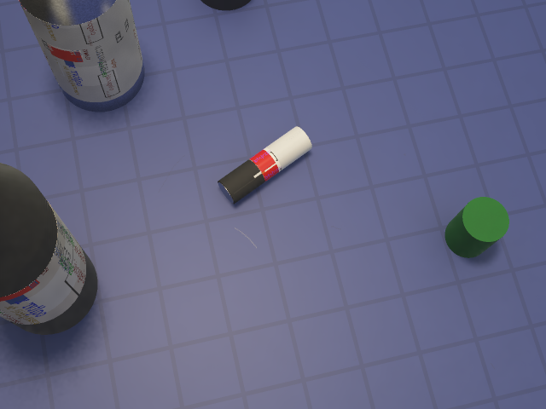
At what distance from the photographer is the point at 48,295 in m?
0.38

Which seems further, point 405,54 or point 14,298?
point 405,54

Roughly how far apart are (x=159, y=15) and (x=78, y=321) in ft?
0.73

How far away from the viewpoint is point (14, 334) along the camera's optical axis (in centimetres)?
45.6

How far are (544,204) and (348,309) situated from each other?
154 millimetres

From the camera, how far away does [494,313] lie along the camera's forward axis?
47.6 cm

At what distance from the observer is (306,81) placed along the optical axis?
1.710 ft

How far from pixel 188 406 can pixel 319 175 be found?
17.1 centimetres

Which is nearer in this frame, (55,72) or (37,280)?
(37,280)

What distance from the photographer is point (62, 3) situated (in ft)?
1.26

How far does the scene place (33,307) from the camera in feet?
1.26

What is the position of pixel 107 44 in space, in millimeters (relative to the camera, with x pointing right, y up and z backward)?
(-96, 93, -433)

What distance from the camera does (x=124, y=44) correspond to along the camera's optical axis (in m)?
0.45

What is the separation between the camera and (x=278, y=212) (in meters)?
0.49

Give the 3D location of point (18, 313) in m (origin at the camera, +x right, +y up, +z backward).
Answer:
(-0.132, -0.057, -0.388)

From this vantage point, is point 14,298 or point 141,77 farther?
point 141,77

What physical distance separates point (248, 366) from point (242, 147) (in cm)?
14.5

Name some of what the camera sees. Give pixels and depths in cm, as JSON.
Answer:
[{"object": "cylinder", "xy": [477, 227], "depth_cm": 45.2}]
